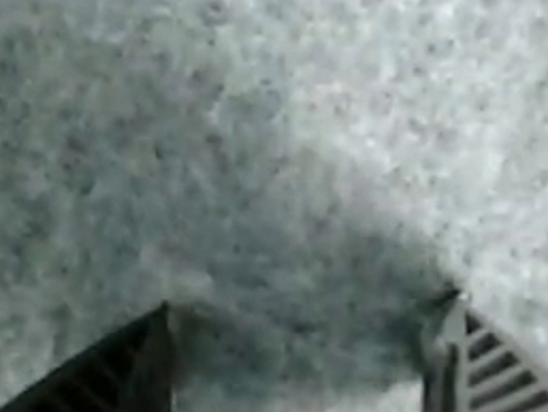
**Question:** Please report the distance between the lens and point [118, 191]. [mm]
**Answer:** I'd estimate 117mm.

**Question:** Tell me how far it is between point [118, 191] and point [133, 261]. [mm]
**Answer:** I get 9mm.

**Question:** Is point [431, 73] less than 300mm away from where the picture was taken?
**Answer:** yes

**Question:** how far is point [137, 129] from point [459, 385] in real life
[mm]
**Answer:** ~48mm

**Question:** Compute the depth of point [459, 385] in camera coordinates. [mm]
**Answer:** It's roughly 104mm from the lens.

**Question:** Length of the straight line joining point [197, 45] and point [431, 73], in mm?
**Answer:** Approximately 28mm.

**Question:** Find the depth of point [325, 408]. [mm]
**Answer:** Approximately 122mm.

